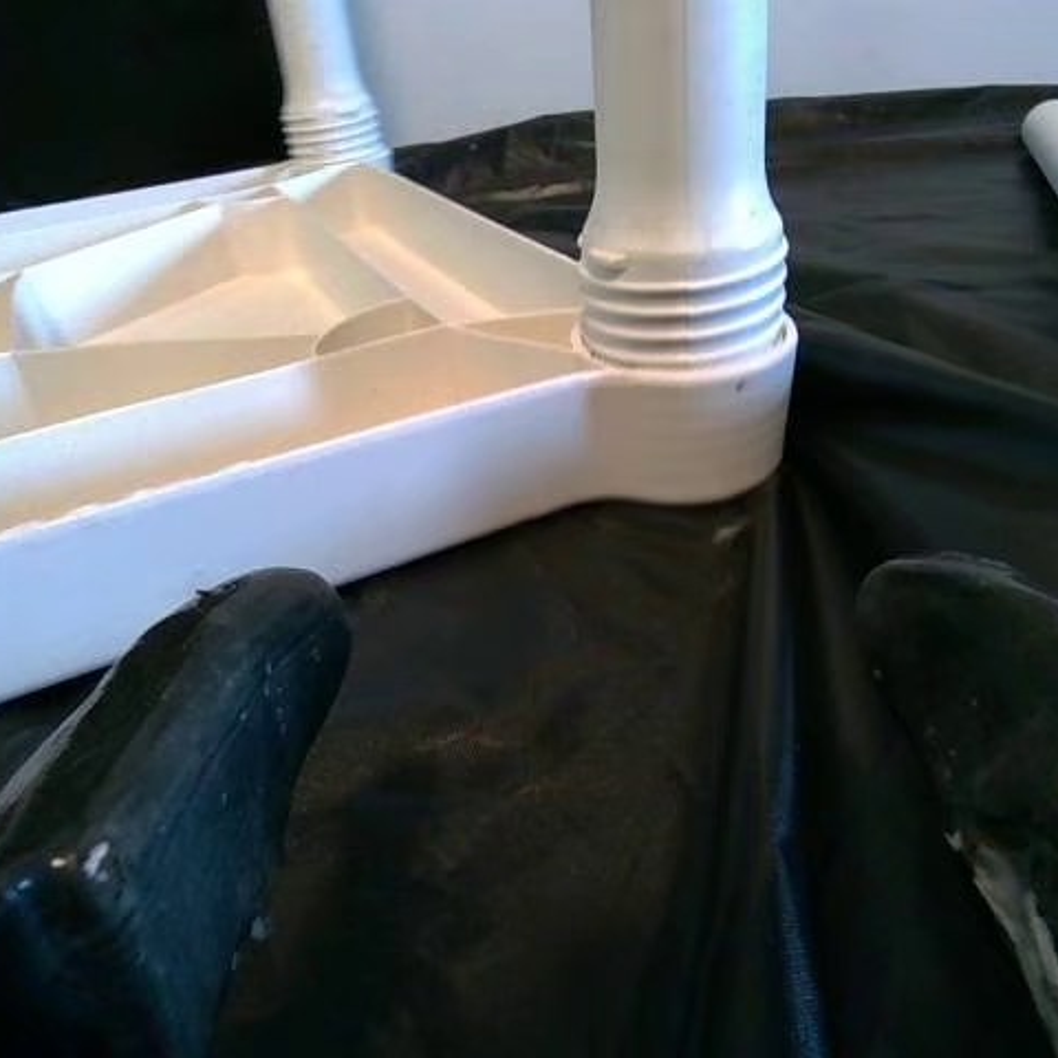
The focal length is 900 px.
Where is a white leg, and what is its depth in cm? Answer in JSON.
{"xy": [327, 111], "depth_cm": 54.7}
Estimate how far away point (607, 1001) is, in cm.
10.0
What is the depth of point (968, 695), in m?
0.078
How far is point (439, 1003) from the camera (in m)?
0.102
